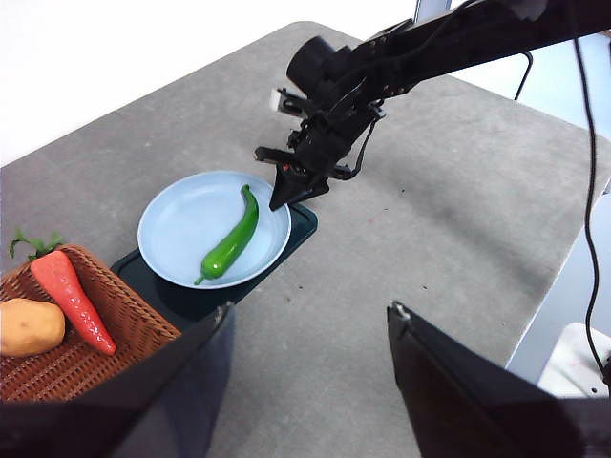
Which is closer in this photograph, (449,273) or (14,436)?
(14,436)

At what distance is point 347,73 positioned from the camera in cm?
46.7

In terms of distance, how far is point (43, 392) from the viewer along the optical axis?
46.0 cm

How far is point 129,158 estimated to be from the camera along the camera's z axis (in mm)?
729

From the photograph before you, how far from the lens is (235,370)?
494mm

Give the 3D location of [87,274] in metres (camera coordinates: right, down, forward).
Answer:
(-0.264, 0.052, 0.511)

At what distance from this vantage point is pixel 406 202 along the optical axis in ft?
2.237

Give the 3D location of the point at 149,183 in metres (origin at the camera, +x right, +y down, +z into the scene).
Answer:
(-0.260, -0.073, 0.692)

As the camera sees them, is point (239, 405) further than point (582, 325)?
No

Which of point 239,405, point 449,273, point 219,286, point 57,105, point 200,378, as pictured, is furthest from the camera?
point 57,105

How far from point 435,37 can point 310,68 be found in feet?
0.451

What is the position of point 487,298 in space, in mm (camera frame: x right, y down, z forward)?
(228, 90, 569)

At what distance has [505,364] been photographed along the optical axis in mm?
509

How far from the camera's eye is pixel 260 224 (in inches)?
24.72

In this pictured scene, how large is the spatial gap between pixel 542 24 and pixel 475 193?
37.5 centimetres

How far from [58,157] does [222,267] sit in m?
0.384

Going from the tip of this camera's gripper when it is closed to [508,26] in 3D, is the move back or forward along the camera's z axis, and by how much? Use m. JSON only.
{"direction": "forward", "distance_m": 0.241}

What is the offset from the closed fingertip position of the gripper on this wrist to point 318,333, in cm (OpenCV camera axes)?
(0.6, 9.7, 40.3)

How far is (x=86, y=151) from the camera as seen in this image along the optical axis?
0.738 metres

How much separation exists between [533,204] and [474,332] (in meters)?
0.268

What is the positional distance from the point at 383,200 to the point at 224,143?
0.977ft

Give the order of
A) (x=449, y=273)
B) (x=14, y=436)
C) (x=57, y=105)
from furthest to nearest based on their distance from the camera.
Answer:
(x=57, y=105) → (x=449, y=273) → (x=14, y=436)

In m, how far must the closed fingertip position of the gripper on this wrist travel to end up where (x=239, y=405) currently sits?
0.389

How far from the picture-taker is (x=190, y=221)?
0.633 metres

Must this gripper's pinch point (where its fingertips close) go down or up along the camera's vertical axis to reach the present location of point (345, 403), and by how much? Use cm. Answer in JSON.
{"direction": "down", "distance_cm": 16.0}

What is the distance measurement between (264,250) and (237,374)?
0.574ft

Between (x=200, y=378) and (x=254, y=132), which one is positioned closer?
(x=200, y=378)
